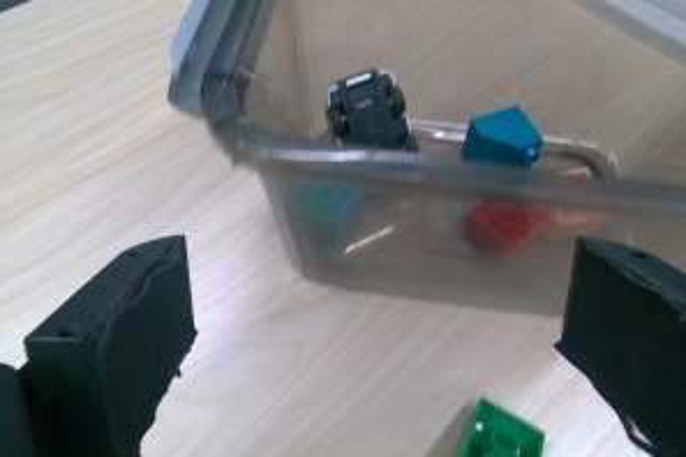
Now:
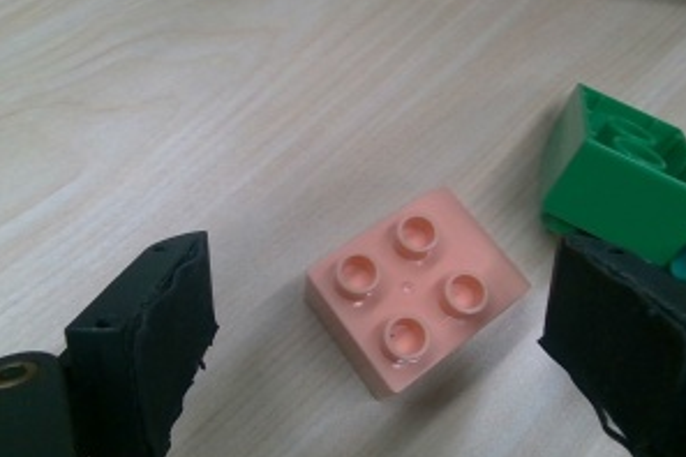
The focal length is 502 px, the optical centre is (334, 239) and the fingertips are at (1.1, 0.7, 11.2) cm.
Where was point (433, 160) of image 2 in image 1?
[389, 441]
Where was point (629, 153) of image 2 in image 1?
out of view
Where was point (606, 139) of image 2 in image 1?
out of view
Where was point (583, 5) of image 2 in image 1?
[500, 320]
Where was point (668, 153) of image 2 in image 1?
out of view
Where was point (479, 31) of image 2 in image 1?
[429, 341]
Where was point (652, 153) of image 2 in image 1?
out of view
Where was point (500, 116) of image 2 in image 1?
[435, 409]
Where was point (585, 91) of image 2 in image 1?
[482, 404]
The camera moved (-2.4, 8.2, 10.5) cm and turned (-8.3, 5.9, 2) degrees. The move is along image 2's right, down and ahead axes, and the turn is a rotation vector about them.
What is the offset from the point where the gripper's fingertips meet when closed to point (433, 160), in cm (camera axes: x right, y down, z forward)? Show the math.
In image 1: (389, 441)
Lens distortion: small
Corrected for the turn = (389, 441) rotated by (8.3, -5.9, -2) degrees = (341, 359)
Parallax in y = 359 − 160 = 199 px
Pixels from centre = 359 − 239 = 120 px
Depth = (focal length × move down − pixels from centre × move ahead) ÷ parallax = (502 × 8.2 − 120 × 10.5) ÷ 199 = (4116.4 − 1260) ÷ 199 = 2856.4 ÷ 199 = 14.4 cm
Right of the camera = (x − centre x) × depth ÷ focal length = (433 − 334) × 14.4 ÷ 502 = 2.8 cm
Down from the camera = (y − centre y) × depth ÷ focal length = (160 − 239) × 14.4 ÷ 502 = -2.3 cm
Offset = (right, down, depth) − fingertips = (2.8, -2.3, 14.4) − (1.1, 0.7, 11.2) = (1.7, -3.0, 3.2) cm
Between the fingers? no
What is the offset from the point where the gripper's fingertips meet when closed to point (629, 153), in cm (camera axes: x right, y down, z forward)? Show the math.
In image 1: out of view, so can't triangulate
Depth by eye ≈ 11.8 cm
Right of the camera = (x − centre x) × depth ÷ focal length = (629 − 334) × 11.8 ÷ 502 = 6.9 cm
Down from the camera = (y − centre y) × depth ÷ focal length = (153 − 239) × 11.8 ÷ 502 = -2.0 cm
Offset = (right, down, depth) − fingertips = (6.9, -2.0, 11.8) − (1.1, 0.7, 11.2) = (5.8, -2.7, 0.6) cm
Between the fingers? no
